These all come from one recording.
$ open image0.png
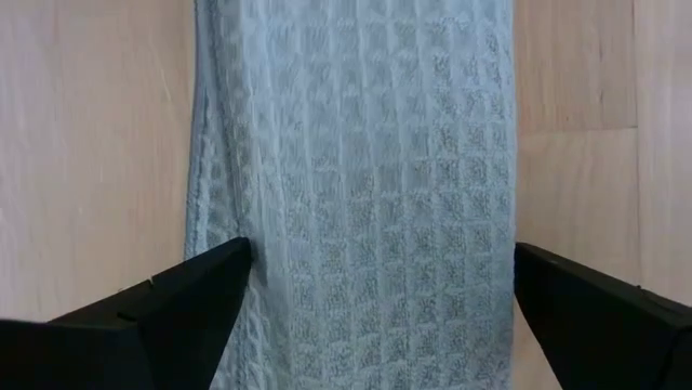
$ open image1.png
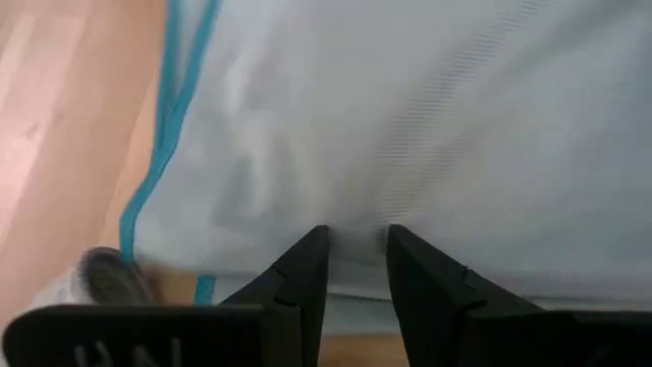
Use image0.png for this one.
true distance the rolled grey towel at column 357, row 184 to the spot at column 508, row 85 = 5.1 cm
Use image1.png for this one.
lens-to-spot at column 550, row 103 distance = 11.3 cm
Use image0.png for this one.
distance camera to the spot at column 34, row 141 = 13.1 cm
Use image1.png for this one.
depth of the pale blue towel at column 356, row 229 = 11.8 cm
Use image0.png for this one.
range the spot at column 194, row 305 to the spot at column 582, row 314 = 8.4 cm
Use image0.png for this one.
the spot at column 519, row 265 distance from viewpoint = 9.8 cm
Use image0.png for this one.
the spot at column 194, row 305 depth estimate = 7.4 cm
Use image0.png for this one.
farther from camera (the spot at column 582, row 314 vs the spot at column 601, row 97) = the spot at column 601, row 97
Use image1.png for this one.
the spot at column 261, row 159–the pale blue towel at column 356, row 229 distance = 4.5 cm
